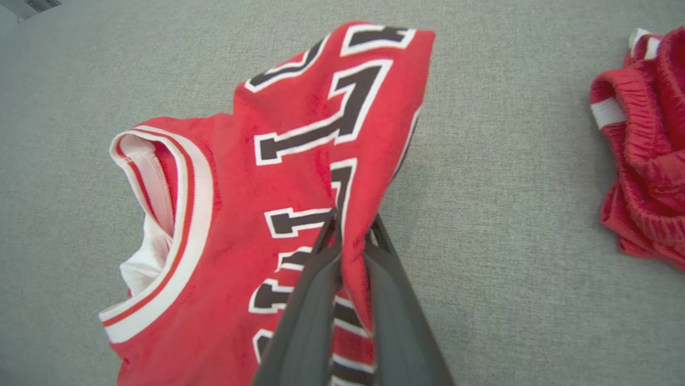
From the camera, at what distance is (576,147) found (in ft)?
0.535

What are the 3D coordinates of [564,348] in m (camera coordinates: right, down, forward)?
(0.124, 0.086, 0.139)

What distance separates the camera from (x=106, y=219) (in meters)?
0.217

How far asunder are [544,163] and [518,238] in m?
0.052

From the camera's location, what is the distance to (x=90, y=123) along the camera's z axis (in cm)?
25.4

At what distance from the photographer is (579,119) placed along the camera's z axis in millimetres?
167

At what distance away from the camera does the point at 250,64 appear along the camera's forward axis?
232mm

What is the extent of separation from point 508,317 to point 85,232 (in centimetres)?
32.8

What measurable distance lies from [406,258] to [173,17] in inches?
13.76

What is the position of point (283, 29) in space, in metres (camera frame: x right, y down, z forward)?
(-0.053, -0.150, 0.239)

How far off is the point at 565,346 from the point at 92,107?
43.6 centimetres

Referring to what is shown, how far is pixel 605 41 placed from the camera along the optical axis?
182 millimetres

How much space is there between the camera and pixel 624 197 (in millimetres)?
136

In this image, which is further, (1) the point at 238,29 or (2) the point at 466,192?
(1) the point at 238,29

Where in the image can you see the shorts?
(648, 156)

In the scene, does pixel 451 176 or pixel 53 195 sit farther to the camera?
pixel 53 195

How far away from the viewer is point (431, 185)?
17.2cm

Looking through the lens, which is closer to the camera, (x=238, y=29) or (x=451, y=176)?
(x=451, y=176)
